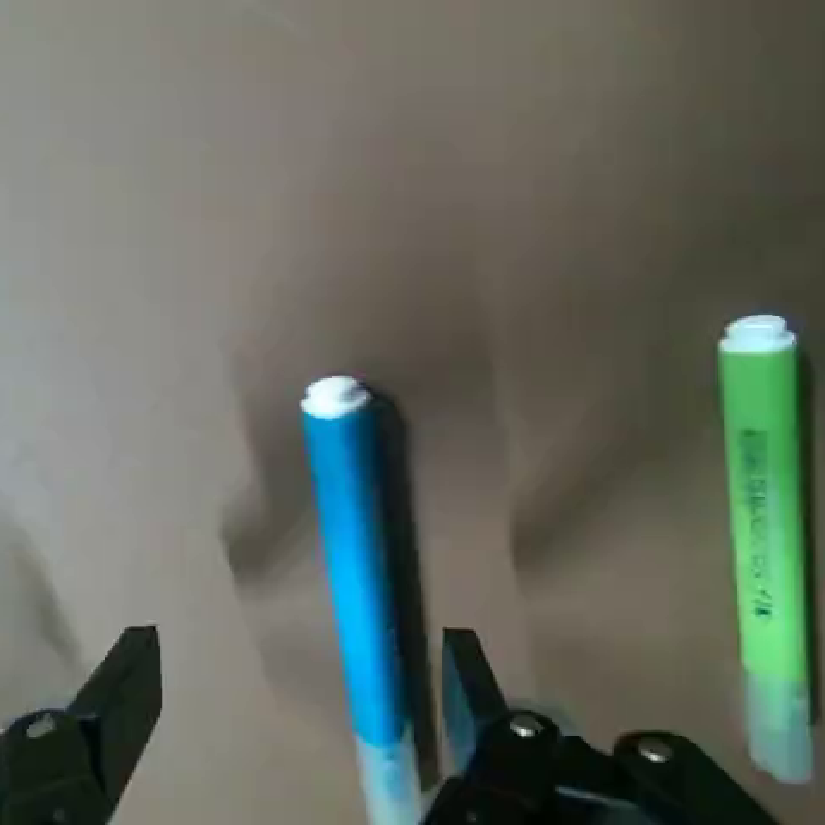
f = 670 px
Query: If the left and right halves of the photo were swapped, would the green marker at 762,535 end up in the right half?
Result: no
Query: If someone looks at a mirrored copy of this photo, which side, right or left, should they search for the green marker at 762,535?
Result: left
